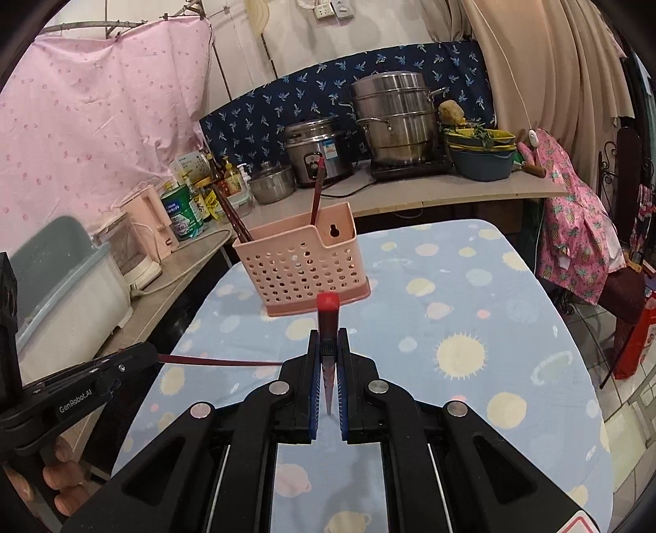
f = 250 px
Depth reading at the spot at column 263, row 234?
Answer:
415 millimeters
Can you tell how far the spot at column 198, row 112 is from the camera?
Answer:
1021 millimeters
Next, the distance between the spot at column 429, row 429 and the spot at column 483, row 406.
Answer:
224 millimeters
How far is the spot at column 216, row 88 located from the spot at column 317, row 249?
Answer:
1342 millimeters
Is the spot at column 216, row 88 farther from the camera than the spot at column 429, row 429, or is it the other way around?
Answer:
the spot at column 216, row 88
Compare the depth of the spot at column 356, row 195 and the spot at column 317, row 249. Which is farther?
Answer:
the spot at column 356, row 195
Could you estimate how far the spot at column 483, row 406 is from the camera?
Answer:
208 millimeters
